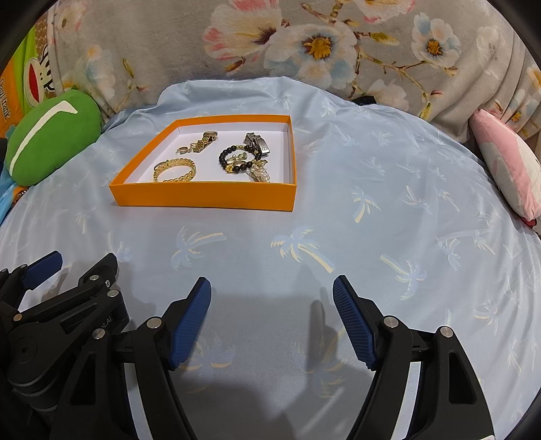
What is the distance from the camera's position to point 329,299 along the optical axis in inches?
5.42

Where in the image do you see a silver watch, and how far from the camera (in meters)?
(259, 144), 0.266 meters

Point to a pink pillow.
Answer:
(507, 169)

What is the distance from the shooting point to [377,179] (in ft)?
0.813

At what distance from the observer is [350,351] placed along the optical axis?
110 mm

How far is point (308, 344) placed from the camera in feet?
0.379

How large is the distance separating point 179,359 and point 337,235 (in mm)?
156

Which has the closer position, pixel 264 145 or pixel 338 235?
pixel 338 235

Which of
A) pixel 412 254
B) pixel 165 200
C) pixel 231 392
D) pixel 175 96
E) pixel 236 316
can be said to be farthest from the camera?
pixel 175 96

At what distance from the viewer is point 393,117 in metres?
0.363

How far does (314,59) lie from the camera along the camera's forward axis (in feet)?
1.167

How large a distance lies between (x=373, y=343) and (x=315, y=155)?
9.70 inches

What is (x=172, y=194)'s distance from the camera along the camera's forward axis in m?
0.187

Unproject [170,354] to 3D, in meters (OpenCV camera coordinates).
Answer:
(-0.036, 0.045, 0.058)

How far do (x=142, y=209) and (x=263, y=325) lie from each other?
17.4 centimetres

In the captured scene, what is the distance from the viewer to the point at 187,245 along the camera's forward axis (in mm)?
167

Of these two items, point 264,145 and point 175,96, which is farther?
point 175,96

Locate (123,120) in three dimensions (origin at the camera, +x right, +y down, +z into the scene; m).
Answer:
(-0.427, -0.308, 0.430)

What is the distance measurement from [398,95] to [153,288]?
2.091 feet
